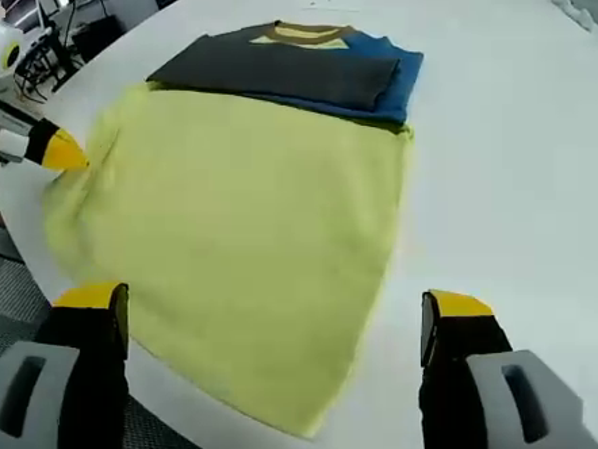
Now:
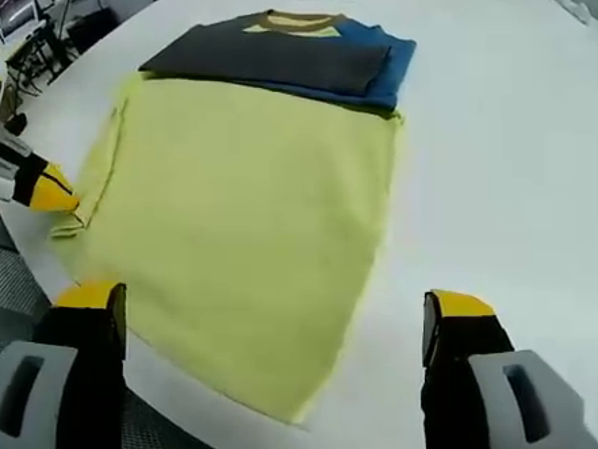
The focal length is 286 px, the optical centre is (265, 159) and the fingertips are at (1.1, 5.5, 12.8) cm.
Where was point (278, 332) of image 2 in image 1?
[285, 343]
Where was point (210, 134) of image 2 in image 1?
[218, 147]
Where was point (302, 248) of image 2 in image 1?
[311, 260]
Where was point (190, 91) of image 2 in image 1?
[196, 103]
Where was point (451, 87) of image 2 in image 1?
[458, 98]
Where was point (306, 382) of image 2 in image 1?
[315, 395]
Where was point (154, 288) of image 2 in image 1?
[158, 298]
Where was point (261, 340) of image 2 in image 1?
[268, 351]
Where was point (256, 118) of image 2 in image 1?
[264, 132]
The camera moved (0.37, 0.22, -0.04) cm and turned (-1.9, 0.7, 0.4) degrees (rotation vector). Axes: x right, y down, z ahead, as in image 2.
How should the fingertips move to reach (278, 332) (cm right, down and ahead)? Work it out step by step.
Match in image 1: (285, 343)
Lens distortion: too large to triangulate
Estimated depth: about 14.0 cm
Right of the camera: about 0.7 cm
Down from the camera: about 9.8 cm
Offset = (right, down, depth) - fingertips = (0.7, 9.8, 14.0) - (1.1, 5.5, 12.8) = (-0.4, 4.3, 1.2) cm
Between the fingers? no
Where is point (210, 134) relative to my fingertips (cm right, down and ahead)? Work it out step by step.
Match in image 1: (218, 147)
Lens distortion: small
Corrected for the turn = (218, 147) rotated by (1.9, -0.7, -0.4) degrees = (214, 138)
Shift in x = 214 - 210 = 4 px, too small to triangulate
Estimated depth: about 25.8 cm
Right of the camera = (x - centre x) * depth / focal length = (210 - 265) * 25.8 / 286 = -5.0 cm
Down from the camera = (y - centre y) * depth / focal length = (134 - 159) * 25.8 / 286 = -2.3 cm
Offset = (right, down, depth) - fingertips = (-5.0, -2.3, 25.8) - (1.1, 5.5, 12.8) = (-6.1, -7.8, 13.0) cm
Between the fingers? no
